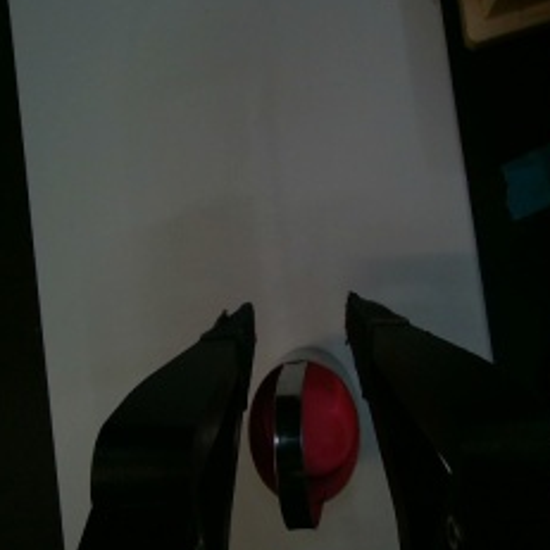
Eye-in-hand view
Prompt: farther from camera: pixel (165, 296) or pixel (194, 377)?
A: pixel (194, 377)
B: pixel (165, 296)
Response: B

Prompt: Guess how far the white board @ (239, 139) is from the lens.
A: 212 millimetres
B: 133 millimetres
Response: A

Prompt: What depth would a depth sensor at the camera report for pixel (244, 167)?
A: 212 millimetres
B: 58 millimetres
C: 403 millimetres
D: 111 millimetres
Response: A

Prompt: I'm checking: pixel (408, 48) further than 400 millimetres from the camera?
A: No
B: Yes
Response: A

